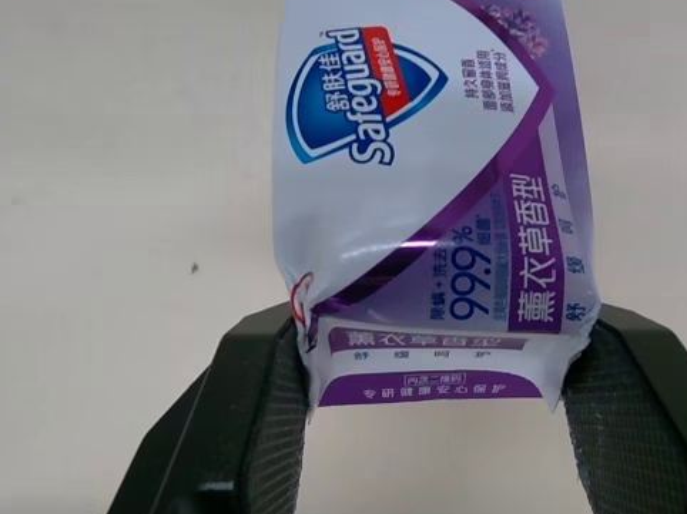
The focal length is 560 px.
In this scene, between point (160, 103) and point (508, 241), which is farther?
point (160, 103)

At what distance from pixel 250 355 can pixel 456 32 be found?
64 mm

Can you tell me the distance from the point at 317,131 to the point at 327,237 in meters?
0.018

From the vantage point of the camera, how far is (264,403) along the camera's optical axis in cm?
6.9

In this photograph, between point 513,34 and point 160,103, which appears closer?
point 513,34

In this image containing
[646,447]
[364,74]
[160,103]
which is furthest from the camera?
[160,103]

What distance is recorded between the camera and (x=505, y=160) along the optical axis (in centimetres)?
8.2

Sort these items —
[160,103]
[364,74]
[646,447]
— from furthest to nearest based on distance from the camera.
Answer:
[160,103]
[364,74]
[646,447]

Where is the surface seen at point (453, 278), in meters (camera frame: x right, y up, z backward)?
(0.015, -0.003, -0.076)

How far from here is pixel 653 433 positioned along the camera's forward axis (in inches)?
2.49

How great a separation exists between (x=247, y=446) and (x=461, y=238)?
3.9cm

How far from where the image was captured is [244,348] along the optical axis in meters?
0.080

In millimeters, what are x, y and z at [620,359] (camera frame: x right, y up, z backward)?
(38, -14, -73)

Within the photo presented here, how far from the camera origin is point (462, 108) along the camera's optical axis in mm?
87

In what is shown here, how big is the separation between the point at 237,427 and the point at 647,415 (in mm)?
50

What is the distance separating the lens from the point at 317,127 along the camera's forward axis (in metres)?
0.087

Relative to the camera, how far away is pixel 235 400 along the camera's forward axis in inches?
2.70

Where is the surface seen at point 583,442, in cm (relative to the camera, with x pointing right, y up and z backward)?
(3.9, -3.0, -8.6)

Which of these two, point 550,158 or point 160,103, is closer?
point 550,158

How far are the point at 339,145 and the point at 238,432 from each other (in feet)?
0.144

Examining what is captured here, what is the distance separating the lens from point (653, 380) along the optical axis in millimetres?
66

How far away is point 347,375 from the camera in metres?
0.088

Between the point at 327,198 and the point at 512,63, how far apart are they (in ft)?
0.130
